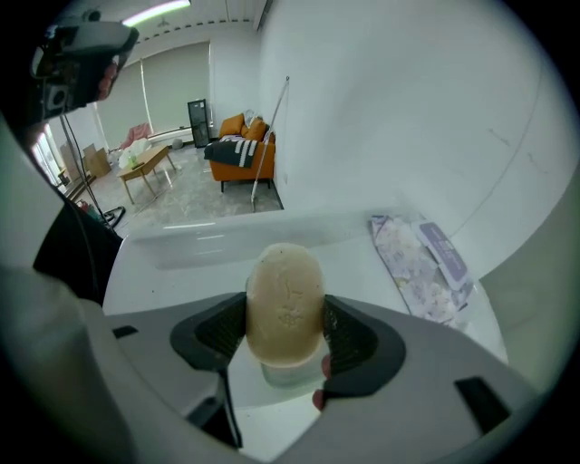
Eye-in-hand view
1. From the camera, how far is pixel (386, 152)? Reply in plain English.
The scene depth at pixel (386, 152) is 10.4 in.
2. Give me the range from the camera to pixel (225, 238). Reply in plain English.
As far as I can tell, pixel (225, 238) is 6.6 in from the camera.
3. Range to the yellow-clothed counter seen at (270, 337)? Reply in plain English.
I'd need a view that shows the yellow-clothed counter, and this one doesn't.
